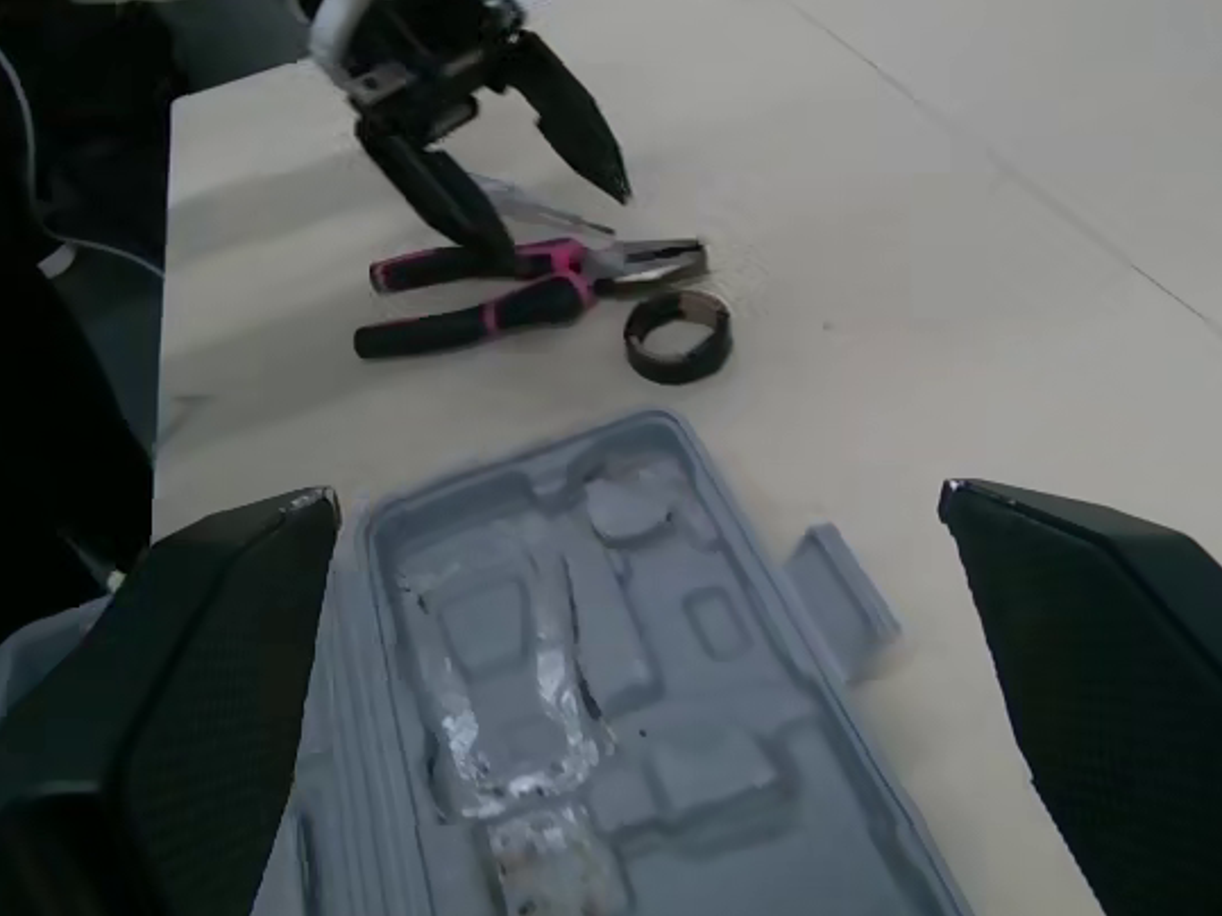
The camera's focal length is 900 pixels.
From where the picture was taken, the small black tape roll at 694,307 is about 36.3 centimetres away.
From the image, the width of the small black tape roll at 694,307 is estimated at 4.1 centimetres.
